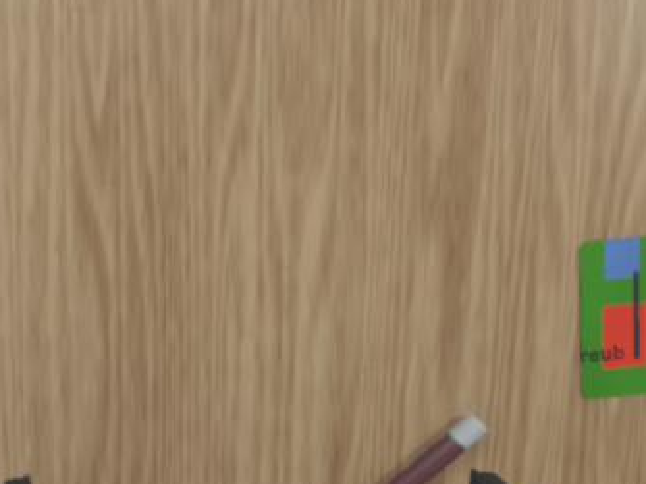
the spot at pixel <209, 122> to the spot at pixel <124, 336> straight line (inches)	3
camera-to-spot at pixel <87, 415> distance (inches)	9
distance the spot at pixel <87, 415> to the spot at pixel <465, 326> (inches)	5
the spot at pixel <240, 409> depth from viewpoint (inches)	9
the spot at pixel <508, 164> depth estimate (inches)	9
the spot at pixel <209, 122> depth value (inches)	9
the spot at pixel <533, 249> z distance from camera (inches)	9
